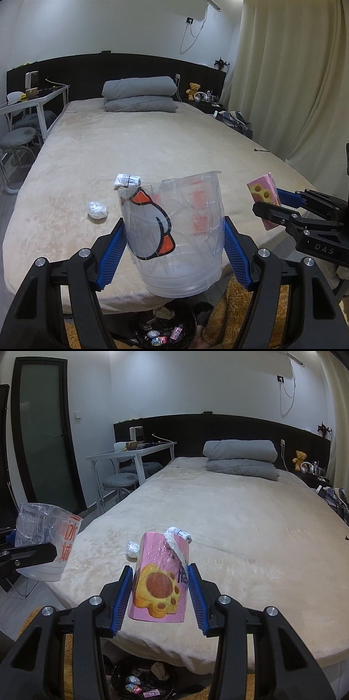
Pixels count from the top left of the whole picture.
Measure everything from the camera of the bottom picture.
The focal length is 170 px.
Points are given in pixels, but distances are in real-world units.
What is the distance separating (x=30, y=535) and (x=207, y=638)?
1.184ft

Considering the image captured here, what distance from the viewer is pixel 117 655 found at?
0.57 meters

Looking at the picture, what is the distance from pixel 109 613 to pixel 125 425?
2480 millimetres

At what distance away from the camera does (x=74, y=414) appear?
129.6 cm

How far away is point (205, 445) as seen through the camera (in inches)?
54.20

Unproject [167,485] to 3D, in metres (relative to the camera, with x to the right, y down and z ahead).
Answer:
(-0.043, -0.267, 1.067)

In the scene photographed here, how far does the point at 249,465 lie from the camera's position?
1.24 m

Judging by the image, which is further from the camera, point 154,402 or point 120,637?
point 154,402

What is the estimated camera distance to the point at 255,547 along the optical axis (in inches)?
19.97

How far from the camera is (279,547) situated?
493 mm

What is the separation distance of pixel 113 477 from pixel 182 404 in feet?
4.19

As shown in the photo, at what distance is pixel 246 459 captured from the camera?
126.0 centimetres

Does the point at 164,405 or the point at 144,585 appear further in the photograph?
the point at 164,405

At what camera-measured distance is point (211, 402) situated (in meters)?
1.57

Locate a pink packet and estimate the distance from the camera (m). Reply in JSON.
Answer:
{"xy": [160, 579], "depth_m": 0.100}

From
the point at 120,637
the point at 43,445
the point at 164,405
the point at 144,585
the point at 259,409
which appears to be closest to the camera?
the point at 144,585

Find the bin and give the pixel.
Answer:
(141, 681)

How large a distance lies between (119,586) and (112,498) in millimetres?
2342

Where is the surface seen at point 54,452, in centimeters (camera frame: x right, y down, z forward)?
(-119.7, -76.6, 123.3)
